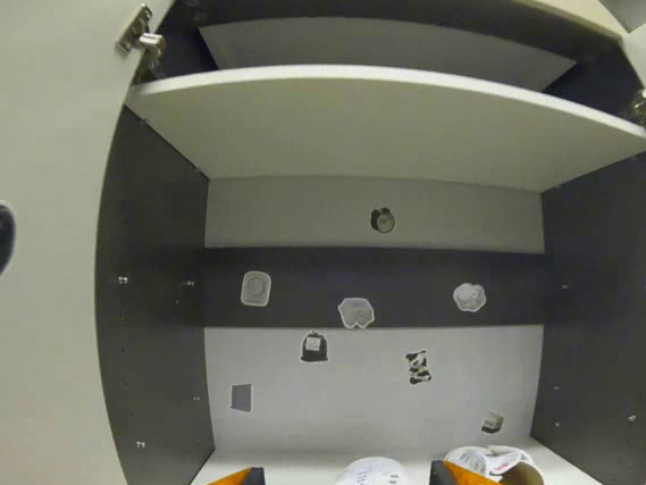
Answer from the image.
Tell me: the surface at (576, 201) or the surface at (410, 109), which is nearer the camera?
the surface at (410, 109)
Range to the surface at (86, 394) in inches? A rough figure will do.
approx. 7 inches
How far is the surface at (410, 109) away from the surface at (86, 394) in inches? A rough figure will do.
approx. 14 inches
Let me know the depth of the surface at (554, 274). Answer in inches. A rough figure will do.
approx. 17 inches
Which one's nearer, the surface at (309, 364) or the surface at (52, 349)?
the surface at (52, 349)
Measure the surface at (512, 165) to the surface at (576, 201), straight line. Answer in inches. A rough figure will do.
approx. 4 inches
